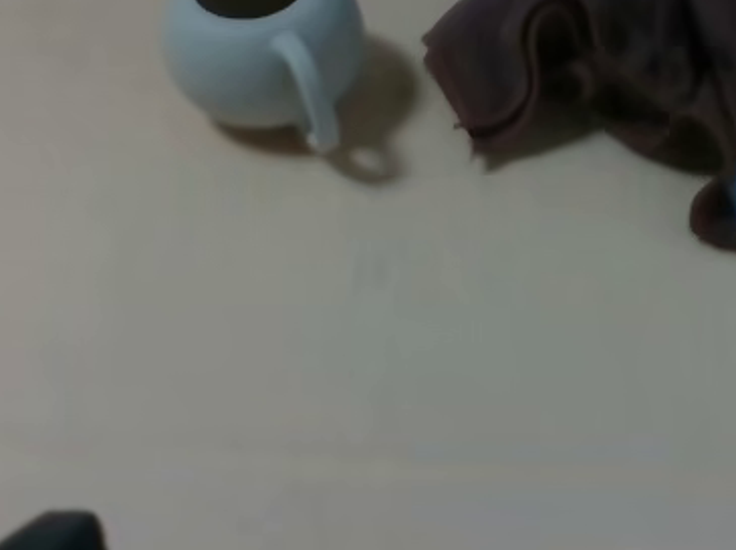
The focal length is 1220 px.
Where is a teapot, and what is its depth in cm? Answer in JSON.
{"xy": [261, 41], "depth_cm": 50.9}
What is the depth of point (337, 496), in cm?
43.7
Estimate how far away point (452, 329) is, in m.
0.484
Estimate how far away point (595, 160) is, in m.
0.542
